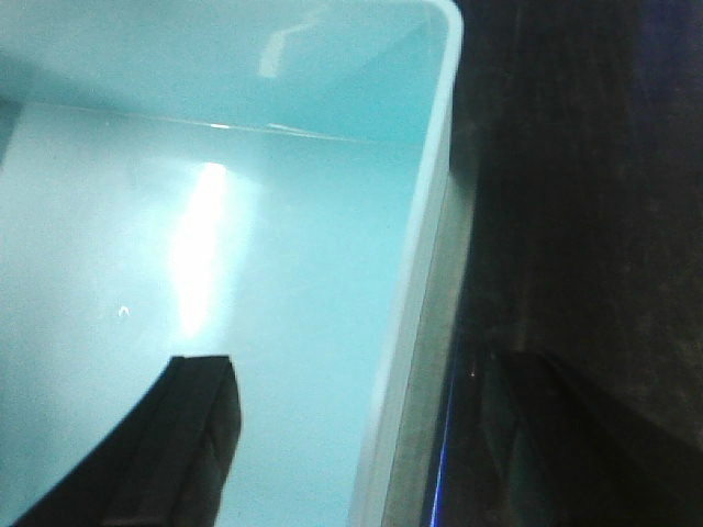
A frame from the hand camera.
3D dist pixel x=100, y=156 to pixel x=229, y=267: 3.9 inches
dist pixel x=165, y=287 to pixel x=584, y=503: 9.1 inches
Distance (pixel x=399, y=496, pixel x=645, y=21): 9.5 inches
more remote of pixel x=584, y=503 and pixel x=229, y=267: pixel x=229, y=267
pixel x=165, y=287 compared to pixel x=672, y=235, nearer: pixel x=672, y=235
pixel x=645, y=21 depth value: 10.0 inches
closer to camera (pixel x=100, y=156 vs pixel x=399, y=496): pixel x=399, y=496
